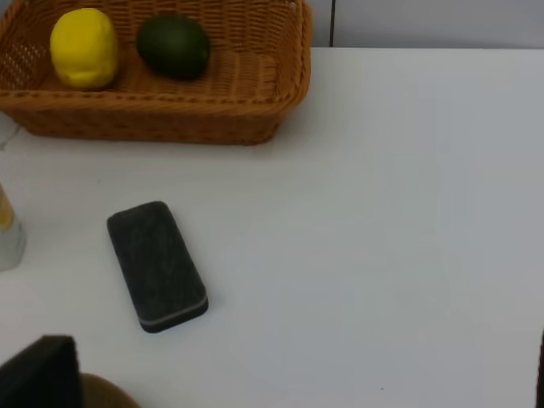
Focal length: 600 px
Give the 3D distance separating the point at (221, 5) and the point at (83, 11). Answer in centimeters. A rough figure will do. 13 centimeters.
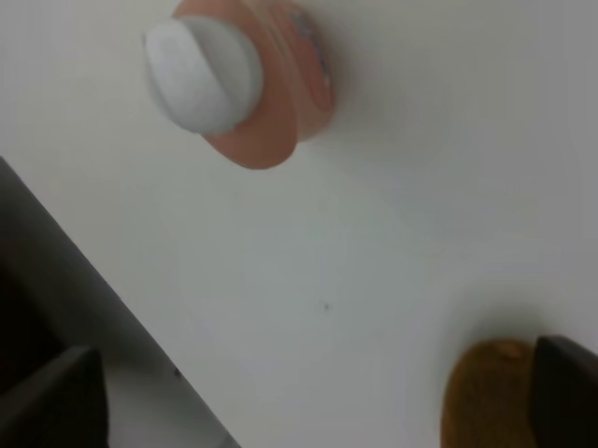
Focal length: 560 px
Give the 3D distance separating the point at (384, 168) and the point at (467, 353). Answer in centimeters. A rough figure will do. 9 centimeters.
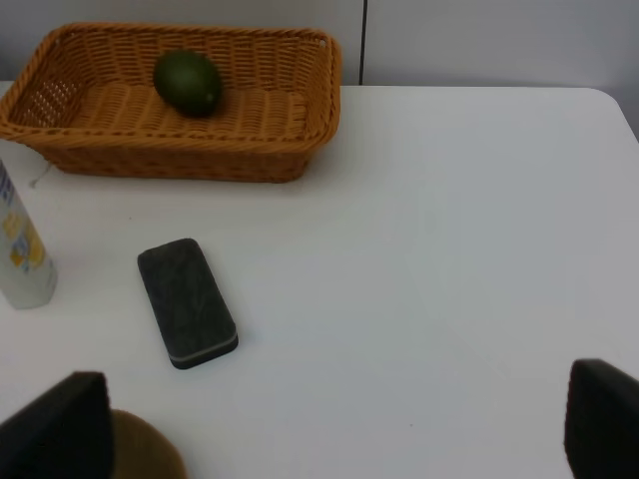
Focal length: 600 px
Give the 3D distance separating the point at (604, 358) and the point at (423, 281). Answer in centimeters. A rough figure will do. 14 centimeters.
